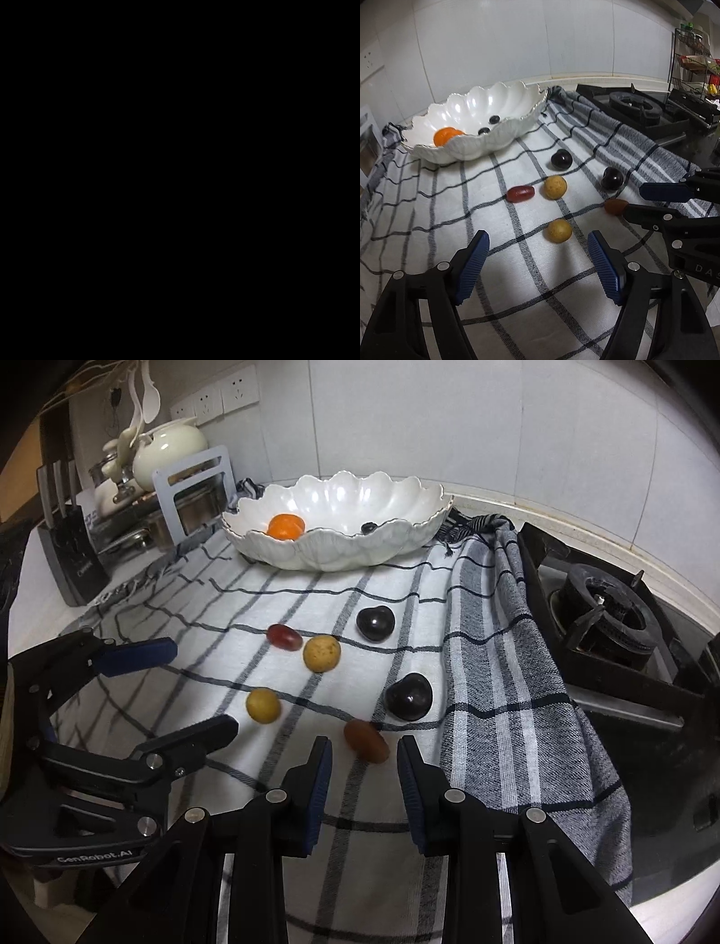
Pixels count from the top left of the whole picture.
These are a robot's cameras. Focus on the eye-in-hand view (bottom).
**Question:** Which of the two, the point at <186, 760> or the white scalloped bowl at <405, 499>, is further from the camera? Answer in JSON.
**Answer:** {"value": "white scalloped bowl at <405, 499>"}

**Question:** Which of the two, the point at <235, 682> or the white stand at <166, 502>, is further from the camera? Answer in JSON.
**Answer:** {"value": "white stand at <166, 502>"}

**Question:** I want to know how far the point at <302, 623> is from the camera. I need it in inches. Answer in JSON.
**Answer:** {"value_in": 9.1}

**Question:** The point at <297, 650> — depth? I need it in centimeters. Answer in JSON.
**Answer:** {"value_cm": 20.8}

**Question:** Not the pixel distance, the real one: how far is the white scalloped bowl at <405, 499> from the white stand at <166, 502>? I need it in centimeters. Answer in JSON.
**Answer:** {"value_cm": 37.8}

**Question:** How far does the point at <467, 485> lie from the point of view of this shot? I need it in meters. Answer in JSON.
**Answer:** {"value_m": 0.350}

